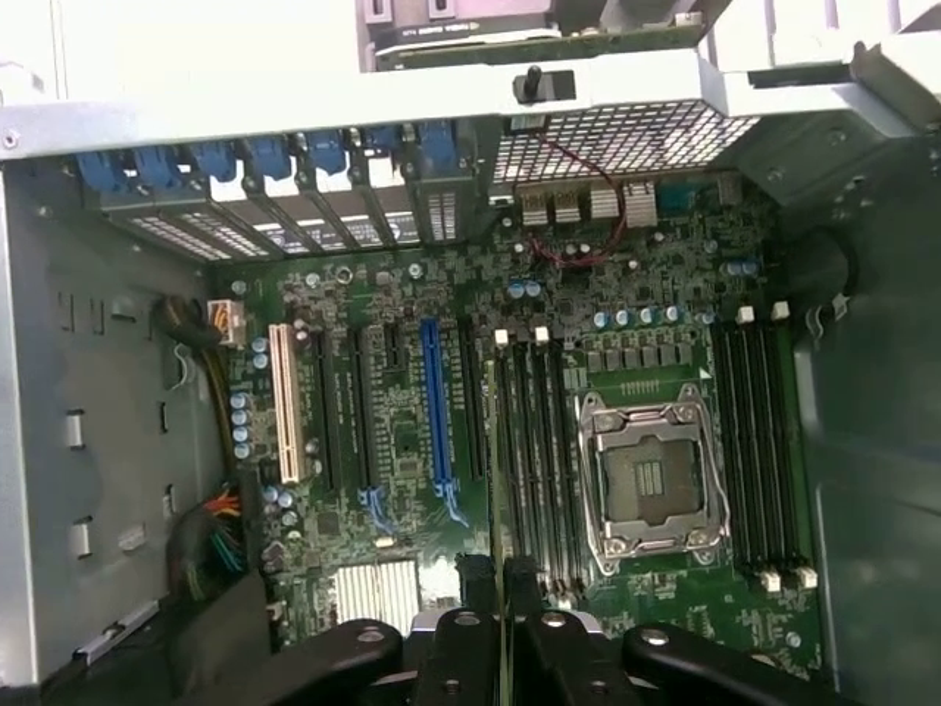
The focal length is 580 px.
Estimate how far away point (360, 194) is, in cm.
23.2
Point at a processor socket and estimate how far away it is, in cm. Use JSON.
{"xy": [655, 499], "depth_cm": 32.4}
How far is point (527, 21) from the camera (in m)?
0.272
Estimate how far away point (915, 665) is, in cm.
26.1
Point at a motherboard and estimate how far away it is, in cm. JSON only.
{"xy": [635, 440], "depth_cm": 32.0}
